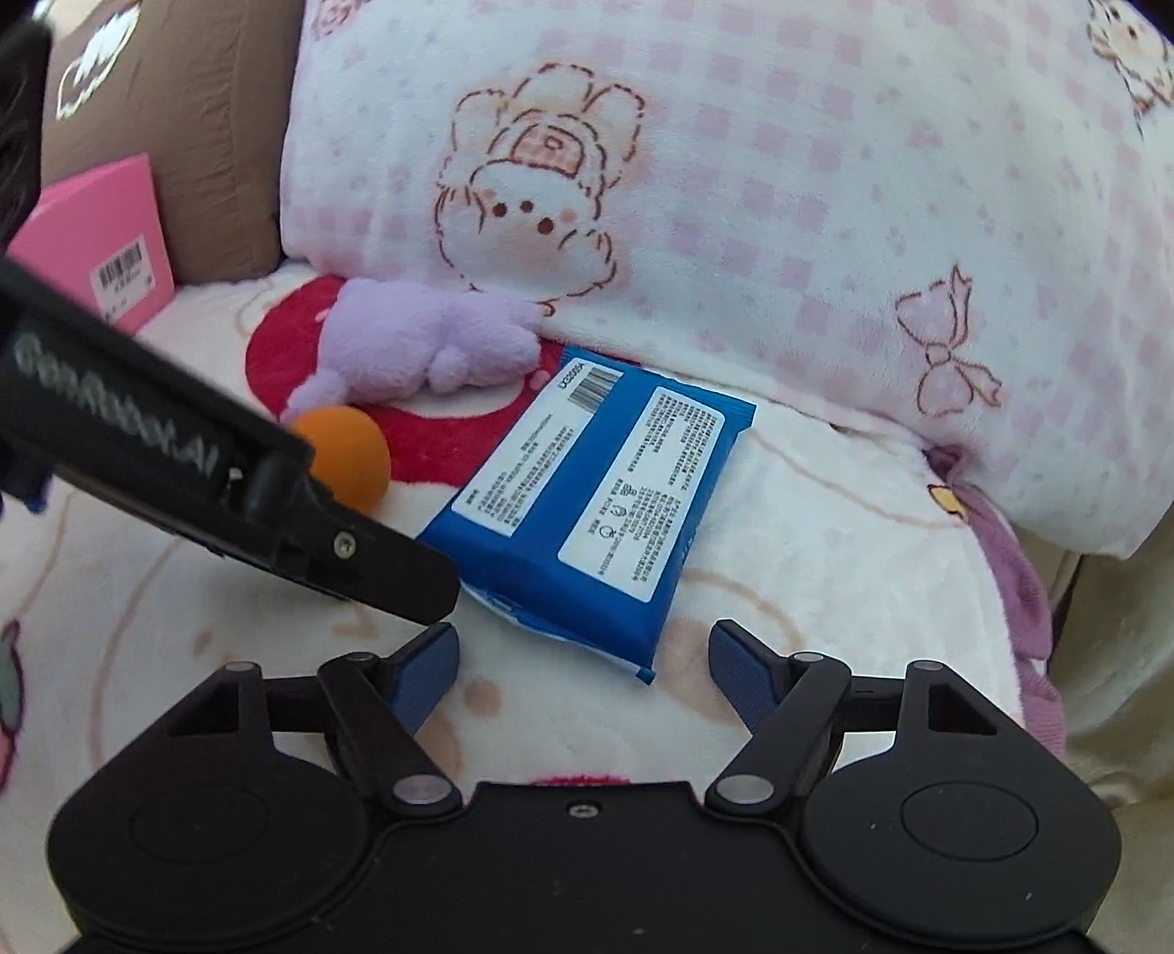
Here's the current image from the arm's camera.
### Starting at the purple plush and applying the offset to the blue wipes packet @ 572,531 twice, on which side of the blue wipes packet @ 572,531 do you land, right or left?
Right

### Would it be wrong to deny that the blue wipes packet @ 572,531 is to the left of the purple plush, from the camera's perspective?
No

